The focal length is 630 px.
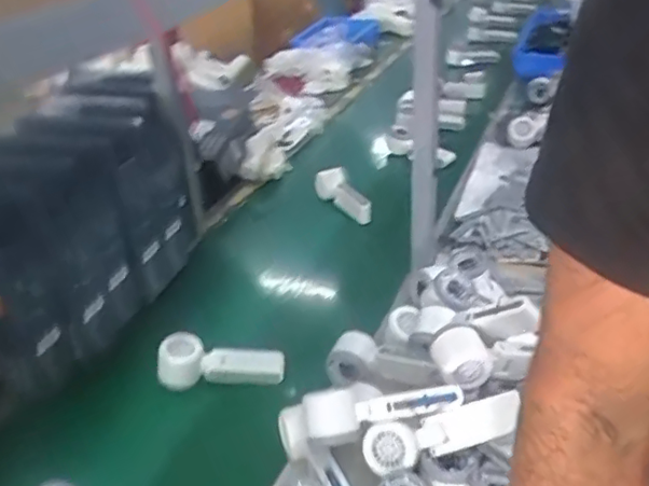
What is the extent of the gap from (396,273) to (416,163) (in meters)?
0.685

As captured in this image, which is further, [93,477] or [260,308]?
[260,308]

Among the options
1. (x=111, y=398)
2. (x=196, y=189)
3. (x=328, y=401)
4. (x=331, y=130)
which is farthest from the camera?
(x=331, y=130)

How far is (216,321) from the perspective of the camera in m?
1.250

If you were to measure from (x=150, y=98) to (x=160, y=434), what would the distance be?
53.9 centimetres

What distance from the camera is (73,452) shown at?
2.488 feet

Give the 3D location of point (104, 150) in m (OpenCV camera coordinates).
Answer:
(-0.297, -0.125, 0.842)

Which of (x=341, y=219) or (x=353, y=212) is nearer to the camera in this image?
(x=353, y=212)

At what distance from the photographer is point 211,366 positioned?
2.764ft

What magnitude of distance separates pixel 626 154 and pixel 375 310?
130.8 cm

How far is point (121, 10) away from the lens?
0.359 metres

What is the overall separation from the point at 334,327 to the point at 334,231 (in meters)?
0.236

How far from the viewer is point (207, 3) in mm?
435

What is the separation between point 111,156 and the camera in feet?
2.818

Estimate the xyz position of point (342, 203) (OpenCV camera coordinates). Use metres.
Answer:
(0.034, -0.078, 1.233)

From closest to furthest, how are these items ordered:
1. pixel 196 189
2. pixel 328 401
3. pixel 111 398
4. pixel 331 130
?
1. pixel 328 401
2. pixel 111 398
3. pixel 196 189
4. pixel 331 130

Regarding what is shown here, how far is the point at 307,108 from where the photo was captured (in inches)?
66.14

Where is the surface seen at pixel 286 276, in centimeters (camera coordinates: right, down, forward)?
(-8.6, 7.4, 140.1)

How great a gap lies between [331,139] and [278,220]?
1.297ft

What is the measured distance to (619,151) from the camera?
28.1 cm

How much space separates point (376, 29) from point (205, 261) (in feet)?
4.579

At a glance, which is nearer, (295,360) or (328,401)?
(328,401)

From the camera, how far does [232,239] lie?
1269 millimetres
